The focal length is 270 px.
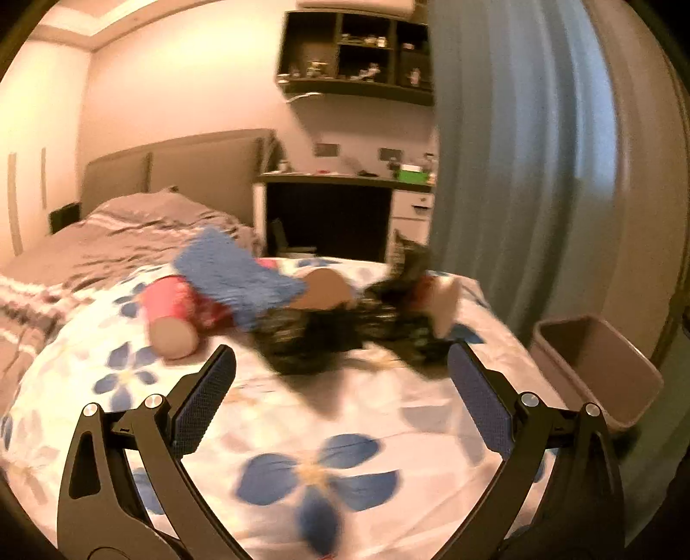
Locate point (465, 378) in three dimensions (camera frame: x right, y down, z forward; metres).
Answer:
(0.049, 0.041, 0.089)

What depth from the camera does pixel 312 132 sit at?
5.412 ft

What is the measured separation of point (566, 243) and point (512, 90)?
51.7cm

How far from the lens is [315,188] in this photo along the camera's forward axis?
150.5 cm

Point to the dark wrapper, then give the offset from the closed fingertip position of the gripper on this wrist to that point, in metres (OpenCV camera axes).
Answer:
[328, 340], offset (-0.010, 0.017, 0.067)

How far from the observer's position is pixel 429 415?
183 mm

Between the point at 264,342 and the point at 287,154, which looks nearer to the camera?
the point at 264,342

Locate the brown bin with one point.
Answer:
[604,366]

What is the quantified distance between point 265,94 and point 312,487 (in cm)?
203.2

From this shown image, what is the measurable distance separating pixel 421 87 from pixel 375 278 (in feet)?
5.431

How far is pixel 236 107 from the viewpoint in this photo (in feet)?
4.925

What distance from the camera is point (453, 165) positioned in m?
1.046

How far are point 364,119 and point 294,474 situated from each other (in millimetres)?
1949

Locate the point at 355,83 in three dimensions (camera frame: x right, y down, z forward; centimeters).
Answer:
(8.1, -118.3, 131.3)

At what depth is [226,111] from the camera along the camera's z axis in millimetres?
1501

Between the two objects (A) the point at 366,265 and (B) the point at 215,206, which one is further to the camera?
(B) the point at 215,206

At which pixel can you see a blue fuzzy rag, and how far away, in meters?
(235, 269), 0.245 meters

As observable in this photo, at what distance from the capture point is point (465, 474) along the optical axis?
0.433ft

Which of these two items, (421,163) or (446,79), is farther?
(421,163)

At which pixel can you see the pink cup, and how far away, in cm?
(173, 310), 20.9 cm

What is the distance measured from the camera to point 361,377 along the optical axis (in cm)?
21.9
